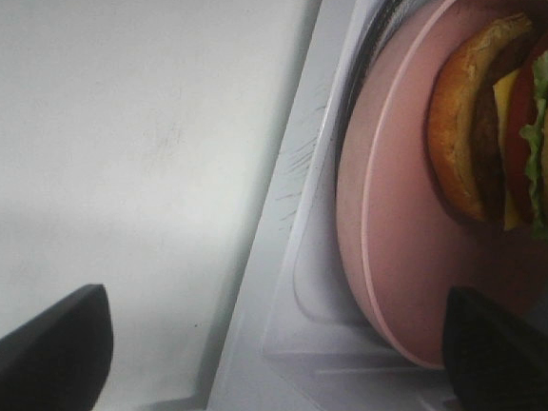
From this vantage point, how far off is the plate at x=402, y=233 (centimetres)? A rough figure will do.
25 cm
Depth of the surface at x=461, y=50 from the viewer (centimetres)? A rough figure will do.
23 cm
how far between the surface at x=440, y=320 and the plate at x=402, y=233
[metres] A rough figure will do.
0.06 m
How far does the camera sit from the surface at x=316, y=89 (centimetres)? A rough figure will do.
22 cm
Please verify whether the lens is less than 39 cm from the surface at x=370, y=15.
Yes
